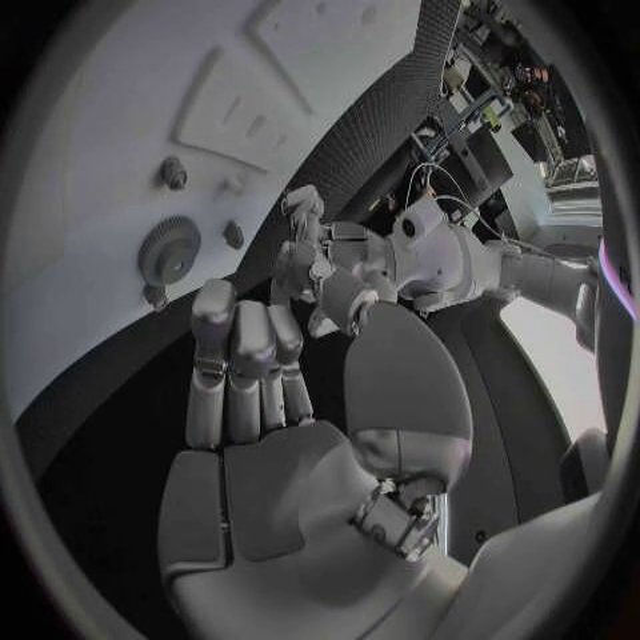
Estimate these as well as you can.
From the camera, how far is the spot at (171, 248)? Give it in cm. Leave out the unit.
Answer: 11.2
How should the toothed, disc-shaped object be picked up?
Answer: It should be grasped gently by opposite sides of its outer rim and lifted straight up.
Estimate the depth separation of the surface at (234, 192) relative to the surface at (226, 166). Give it in cm. Leave out the unit.
Answer: 3.4
Is the distance from the camera to the peg at (172, 171) greater than the distance to the surface at (255, 268)?
Answer: no
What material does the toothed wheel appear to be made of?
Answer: It appears to be made of rigid plastic.
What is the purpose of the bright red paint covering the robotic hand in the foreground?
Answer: The hand is grey, not red.
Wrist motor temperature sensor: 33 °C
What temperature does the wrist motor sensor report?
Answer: 33 °C
What is the depth value of the surface at (286, 138)? Give it in cm. Leave out the unit.
Answer: 13.5
